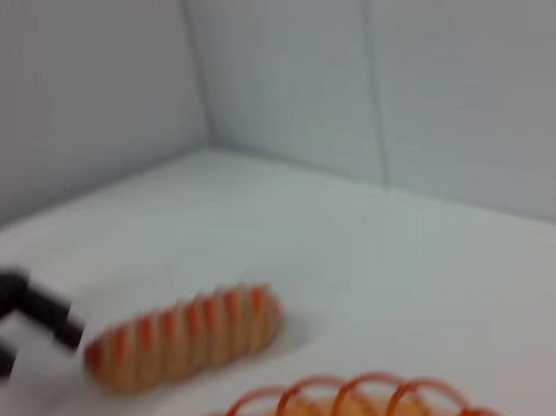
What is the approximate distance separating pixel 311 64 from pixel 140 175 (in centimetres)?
35.4

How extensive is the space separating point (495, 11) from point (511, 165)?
0.135 m

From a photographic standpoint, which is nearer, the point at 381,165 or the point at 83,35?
the point at 381,165

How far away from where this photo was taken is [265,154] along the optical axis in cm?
95.2

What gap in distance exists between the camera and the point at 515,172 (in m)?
0.596

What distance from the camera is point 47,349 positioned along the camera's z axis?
57.9 centimetres

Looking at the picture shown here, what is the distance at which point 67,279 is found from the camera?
705 mm

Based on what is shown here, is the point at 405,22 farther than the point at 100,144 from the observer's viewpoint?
No

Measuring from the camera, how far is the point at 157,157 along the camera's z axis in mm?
1042

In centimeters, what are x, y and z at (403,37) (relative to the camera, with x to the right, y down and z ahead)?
(12.1, -16.6, 64.6)

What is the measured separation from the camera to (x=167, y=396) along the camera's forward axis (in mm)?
475

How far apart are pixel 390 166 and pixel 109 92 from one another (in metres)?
0.460

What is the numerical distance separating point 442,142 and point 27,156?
577 mm

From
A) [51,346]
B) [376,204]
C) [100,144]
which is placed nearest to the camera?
[51,346]

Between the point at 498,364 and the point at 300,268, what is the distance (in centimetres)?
22.2

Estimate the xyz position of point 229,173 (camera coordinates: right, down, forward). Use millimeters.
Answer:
(-66, -48, 922)

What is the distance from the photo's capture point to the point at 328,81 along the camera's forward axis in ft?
2.528

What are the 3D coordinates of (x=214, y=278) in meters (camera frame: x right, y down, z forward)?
(-0.059, 0.066, 0.628)

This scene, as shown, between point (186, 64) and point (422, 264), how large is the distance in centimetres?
61.0

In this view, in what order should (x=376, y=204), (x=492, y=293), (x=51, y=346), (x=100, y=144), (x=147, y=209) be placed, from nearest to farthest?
(x=492, y=293)
(x=51, y=346)
(x=376, y=204)
(x=147, y=209)
(x=100, y=144)

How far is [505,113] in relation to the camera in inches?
22.84

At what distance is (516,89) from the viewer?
0.561 metres

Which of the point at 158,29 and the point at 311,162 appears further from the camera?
the point at 158,29
